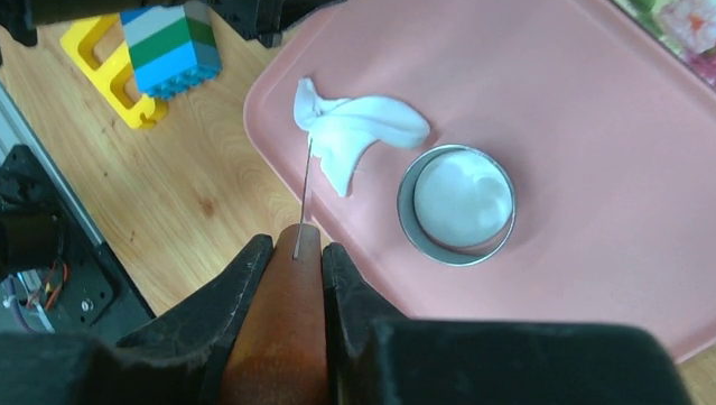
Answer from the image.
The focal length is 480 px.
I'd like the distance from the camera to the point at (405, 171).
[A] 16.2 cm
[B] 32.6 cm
B
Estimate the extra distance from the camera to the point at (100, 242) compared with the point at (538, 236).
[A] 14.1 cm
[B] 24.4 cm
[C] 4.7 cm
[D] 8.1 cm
A
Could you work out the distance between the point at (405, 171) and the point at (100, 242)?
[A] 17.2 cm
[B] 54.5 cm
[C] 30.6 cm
C
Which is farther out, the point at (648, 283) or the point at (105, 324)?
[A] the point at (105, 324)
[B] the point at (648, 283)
A
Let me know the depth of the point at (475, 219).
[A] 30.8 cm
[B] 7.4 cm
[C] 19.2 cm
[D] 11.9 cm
A
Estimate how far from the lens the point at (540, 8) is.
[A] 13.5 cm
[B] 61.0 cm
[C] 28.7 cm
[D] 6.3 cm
C
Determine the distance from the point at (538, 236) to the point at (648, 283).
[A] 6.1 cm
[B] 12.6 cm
A
